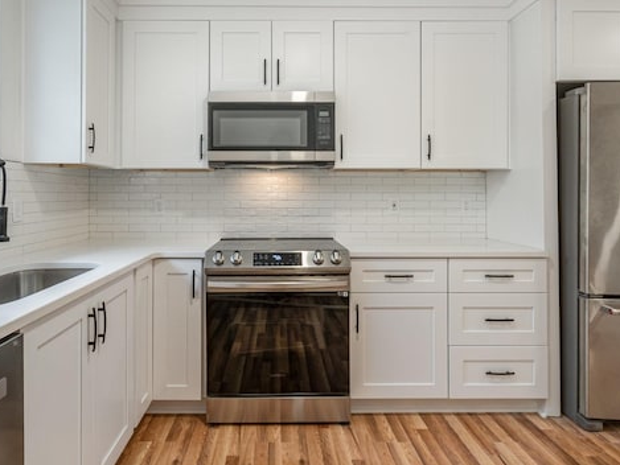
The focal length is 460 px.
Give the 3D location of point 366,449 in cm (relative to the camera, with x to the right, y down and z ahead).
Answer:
(27, 106, 231)

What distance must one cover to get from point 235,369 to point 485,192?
2.09m

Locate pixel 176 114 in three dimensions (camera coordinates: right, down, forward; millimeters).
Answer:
(-842, -745, 2785)

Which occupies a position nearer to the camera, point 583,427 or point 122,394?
point 122,394

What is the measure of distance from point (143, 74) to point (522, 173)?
2406 millimetres

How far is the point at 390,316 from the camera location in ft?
8.74

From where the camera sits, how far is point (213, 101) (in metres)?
2.66

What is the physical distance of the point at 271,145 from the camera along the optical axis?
2695 millimetres

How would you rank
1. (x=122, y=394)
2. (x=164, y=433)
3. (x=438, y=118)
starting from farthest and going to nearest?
1. (x=438, y=118)
2. (x=164, y=433)
3. (x=122, y=394)

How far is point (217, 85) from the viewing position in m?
2.78

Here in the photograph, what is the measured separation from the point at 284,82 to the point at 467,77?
1158 mm

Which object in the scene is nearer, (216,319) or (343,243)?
(216,319)

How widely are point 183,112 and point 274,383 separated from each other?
1706 mm

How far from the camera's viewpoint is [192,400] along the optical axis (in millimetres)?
2602

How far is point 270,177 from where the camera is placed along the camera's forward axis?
3143mm

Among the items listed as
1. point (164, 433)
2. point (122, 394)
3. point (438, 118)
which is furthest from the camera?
point (438, 118)

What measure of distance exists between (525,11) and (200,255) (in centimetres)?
240

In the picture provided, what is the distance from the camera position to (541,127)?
2.65 metres

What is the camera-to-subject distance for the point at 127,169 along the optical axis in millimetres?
2974

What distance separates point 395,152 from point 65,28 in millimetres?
2016

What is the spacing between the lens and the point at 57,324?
4.53ft

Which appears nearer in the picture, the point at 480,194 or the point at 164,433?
the point at 164,433

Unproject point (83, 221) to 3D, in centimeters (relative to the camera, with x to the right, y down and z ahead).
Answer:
(-153, -8, 298)
